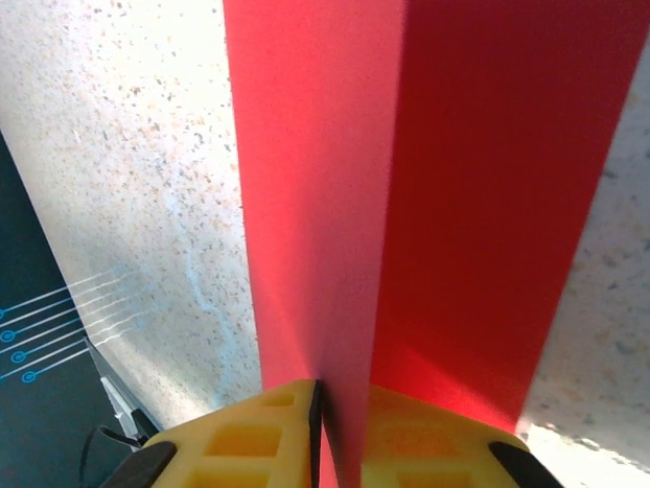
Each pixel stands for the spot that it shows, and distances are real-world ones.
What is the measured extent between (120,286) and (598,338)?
335mm

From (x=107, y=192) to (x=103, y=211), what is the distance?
29 mm

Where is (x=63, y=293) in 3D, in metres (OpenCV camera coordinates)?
(-0.394, 0.074, 0.609)

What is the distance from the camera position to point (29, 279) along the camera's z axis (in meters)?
0.58

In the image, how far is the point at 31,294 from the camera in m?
0.58

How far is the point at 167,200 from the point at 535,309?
0.16 metres

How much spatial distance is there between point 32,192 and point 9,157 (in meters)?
0.07

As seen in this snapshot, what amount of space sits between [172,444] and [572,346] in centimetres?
7.1

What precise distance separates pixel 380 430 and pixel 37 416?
0.76m

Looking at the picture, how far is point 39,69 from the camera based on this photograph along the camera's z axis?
27.2cm

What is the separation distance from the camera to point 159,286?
0.25m

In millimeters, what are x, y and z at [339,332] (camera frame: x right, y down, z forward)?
(3, 17, 79)

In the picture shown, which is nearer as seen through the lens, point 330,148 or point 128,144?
point 330,148

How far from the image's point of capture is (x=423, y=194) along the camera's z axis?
63 mm

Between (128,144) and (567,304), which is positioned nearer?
(567,304)

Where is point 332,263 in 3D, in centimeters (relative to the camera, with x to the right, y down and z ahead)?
(0.1, 0.4, 7.6)

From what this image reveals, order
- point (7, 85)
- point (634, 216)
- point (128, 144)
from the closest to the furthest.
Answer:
point (634, 216)
point (128, 144)
point (7, 85)

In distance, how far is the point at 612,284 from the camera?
0.07 m

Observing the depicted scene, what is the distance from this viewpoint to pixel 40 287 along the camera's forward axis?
1.925ft

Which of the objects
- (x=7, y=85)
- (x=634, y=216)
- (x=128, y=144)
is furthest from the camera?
(x=7, y=85)

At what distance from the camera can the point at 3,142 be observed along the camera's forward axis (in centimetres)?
51.7

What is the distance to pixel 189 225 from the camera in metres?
0.18

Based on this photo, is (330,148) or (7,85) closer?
(330,148)
